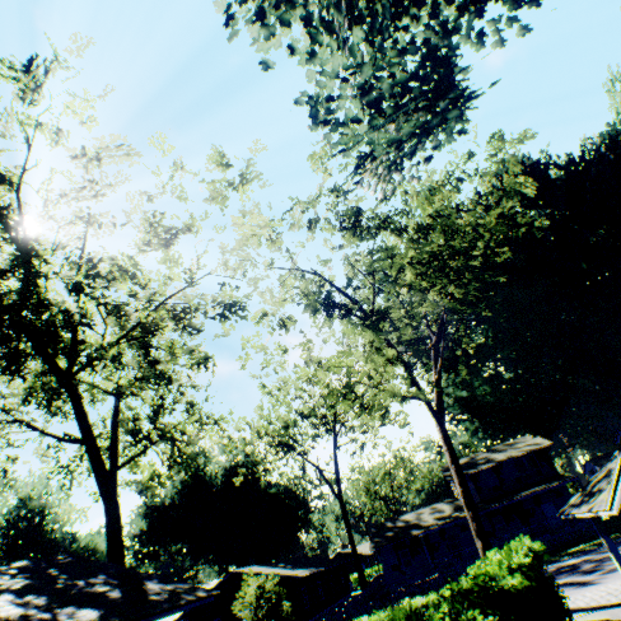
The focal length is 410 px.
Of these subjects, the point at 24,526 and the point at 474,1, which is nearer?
the point at 474,1

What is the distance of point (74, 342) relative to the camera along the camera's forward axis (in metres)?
17.3

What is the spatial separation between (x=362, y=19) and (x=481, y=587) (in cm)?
1086

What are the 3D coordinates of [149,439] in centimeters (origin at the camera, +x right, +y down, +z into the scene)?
(-663, 538, 1753)

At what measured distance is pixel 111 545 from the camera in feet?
50.0

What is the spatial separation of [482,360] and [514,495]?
14.0 meters

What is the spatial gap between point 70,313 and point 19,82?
8.25m

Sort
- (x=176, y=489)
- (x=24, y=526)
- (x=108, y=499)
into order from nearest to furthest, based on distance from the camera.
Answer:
(x=108, y=499), (x=176, y=489), (x=24, y=526)

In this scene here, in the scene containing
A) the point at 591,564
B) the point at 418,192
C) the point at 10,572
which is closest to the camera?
the point at 10,572

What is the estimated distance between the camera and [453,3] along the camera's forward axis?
272 inches

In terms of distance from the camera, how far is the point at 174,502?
205 feet

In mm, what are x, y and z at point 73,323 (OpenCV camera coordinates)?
(-8481, 473, 15274)

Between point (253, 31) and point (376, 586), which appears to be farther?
point (376, 586)

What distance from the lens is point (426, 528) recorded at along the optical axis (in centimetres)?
3776

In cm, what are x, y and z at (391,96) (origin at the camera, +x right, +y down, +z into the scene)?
(179, -466, 870)

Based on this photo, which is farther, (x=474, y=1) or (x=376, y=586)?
(x=376, y=586)

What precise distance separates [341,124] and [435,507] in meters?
47.3

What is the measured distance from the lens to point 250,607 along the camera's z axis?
20.5 m

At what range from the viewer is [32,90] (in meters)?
13.5

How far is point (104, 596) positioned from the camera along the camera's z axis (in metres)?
8.25

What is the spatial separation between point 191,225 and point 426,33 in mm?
10698

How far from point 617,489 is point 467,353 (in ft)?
97.2

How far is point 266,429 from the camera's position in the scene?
50.3m
